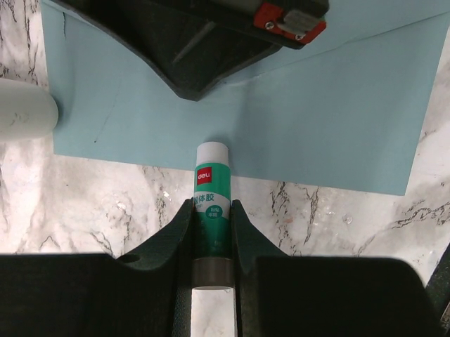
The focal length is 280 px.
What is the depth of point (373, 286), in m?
0.032
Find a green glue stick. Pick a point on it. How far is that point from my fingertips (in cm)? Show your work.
Where the fingertips would meet: pixel (214, 206), depth: about 14.9 cm
Green glue stick: pixel (211, 263), depth: about 11.7 cm
Forward = object depth - fingertip depth = 11.7 - 14.9 = -3.2 cm
Right of the fingertips: about 0.0 cm
Down from the fingertips: about 2.0 cm
Straight-line distance = sqrt(forward^2 + right^2 + down^2) = sqrt((-3.2)^2 + 0.0^2 + 2.0^2) = 3.8 cm
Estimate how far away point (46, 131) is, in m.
0.165
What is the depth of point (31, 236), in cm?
20.5
